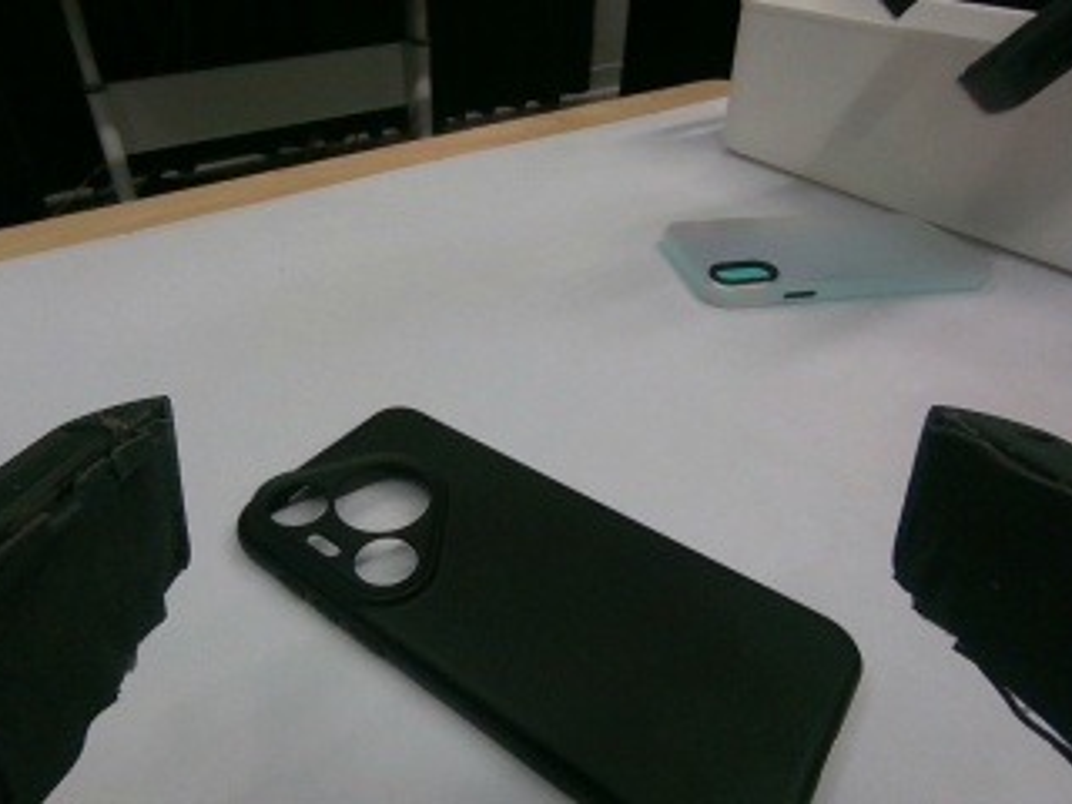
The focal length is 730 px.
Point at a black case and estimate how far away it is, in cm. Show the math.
Position in the image: (567, 631)
Edge pixels: (261, 487), (822, 767)
Size in pixels = sqrt((822 - 261)^2 + (767 - 487)^2) = 627 px
True size ≈ 16.3 cm
Distance = focal length * true size / size in pixels = 730 * 16.3 / 627 = 19.0 cm
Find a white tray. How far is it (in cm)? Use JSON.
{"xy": [969, 128], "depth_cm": 36.5}
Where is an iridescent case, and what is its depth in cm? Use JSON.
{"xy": [835, 262], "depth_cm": 36.5}
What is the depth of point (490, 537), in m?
0.208
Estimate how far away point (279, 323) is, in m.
0.318
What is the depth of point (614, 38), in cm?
252.3
